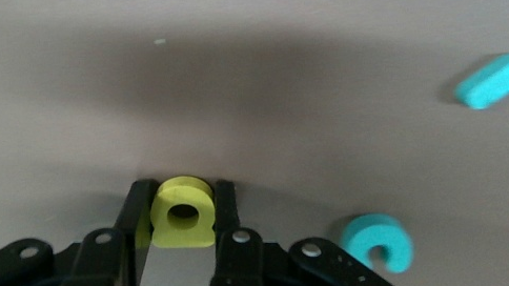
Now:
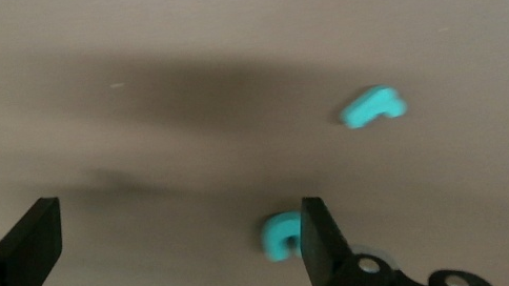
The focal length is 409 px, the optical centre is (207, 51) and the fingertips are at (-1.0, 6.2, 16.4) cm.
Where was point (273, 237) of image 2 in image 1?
[357, 244]
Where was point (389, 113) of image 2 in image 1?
out of view
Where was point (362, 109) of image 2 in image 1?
[487, 85]
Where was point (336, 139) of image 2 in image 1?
[447, 123]
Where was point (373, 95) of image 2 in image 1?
[504, 66]
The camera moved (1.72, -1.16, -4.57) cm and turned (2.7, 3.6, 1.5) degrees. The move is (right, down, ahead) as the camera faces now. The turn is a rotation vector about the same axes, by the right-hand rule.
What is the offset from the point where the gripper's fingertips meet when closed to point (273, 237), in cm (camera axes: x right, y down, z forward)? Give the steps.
In image 1: (357, 244)
Lens distortion: small
Without the rotation = (357, 244) rotated by (-2.7, -3.6, -1.5) degrees = (337, 260)
Shift in x = 337 - 273 = 64 px
Pixels from centre = 337 - 207 = 130 px
Depth = (focal length · move right - pixels from centre · move ahead) / shift = (409 · 1.72 - 130 · (-4.57)) / 64 = (703.48 - (-594.1)) / 64 = 1297.58 / 64 = 20.3 cm
Right of the camera = (x - centre x) · depth / focal length = (273 - 207) · 20.3 / 409 = 3.3 cm
Down from the camera = (y - centre y) · depth / focal length = (237 - 51) · 20.3 / 409 = 9.2 cm
Offset = (right, down, depth) - fingertips = (3.3, 9.2, 20.3) - (-1.0, 6.2, 16.4) = (4.3, 3.0, 3.9) cm
Between the fingers? no
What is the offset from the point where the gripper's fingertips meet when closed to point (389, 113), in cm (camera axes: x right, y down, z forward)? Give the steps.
In image 1: out of view, so can't triangulate
Depth ≈ 19.3 cm
Right of the camera = (x - centre x) · depth / focal length = (389 - 207) · 19.3 / 409 = 8.6 cm
Down from the camera = (y - centre y) · depth / focal length = (113 - 51) · 19.3 / 409 = 2.9 cm
Offset = (right, down, depth) - fingertips = (8.6, 2.9, 19.3) - (-1.0, 6.2, 16.4) = (9.6, -3.3, 2.9) cm
Between the fingers? no
